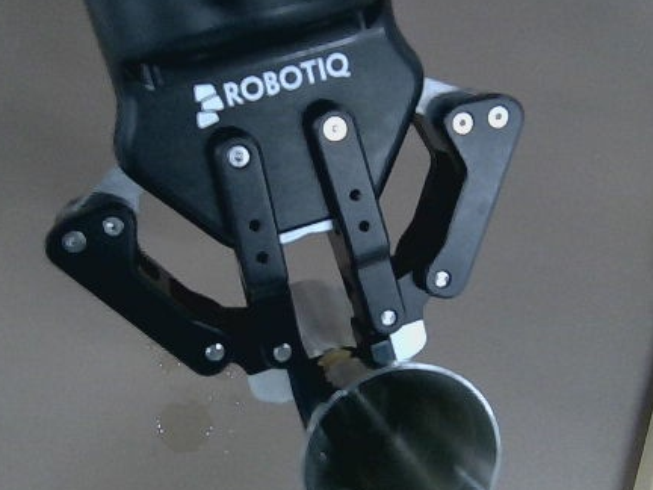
Tell me the distance between the camera and the point at (307, 123). Measure in inches. Format: JSON
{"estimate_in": 7.0}
Could you check if the point at (605, 50) is closer to the camera than 30in? Format: JSON
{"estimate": true}
Q: distance between the point at (103, 223) and the jigger located at (402, 451), in inches? Format: JSON
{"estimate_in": 3.8}
How far from the camera would you say the jigger located at (402, 451) is, in inches? Format: JSON
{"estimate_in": 7.2}
Distance between the point at (307, 123) and the point at (620, 257) please
Measure in inches. Format: JSON
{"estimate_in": 12.5}
In the actual world, the point at (44, 277) is how far from the point at (209, 455), in inches? Format: JSON
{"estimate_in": 5.4}
closest to cam between the point at (103, 223) and the point at (620, 257)? Format: JSON
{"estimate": "point at (103, 223)"}
Tell me how far into the scene the point at (44, 277) sits, measured from the camera. Measure in inches. Format: JSON
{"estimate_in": 15.5}
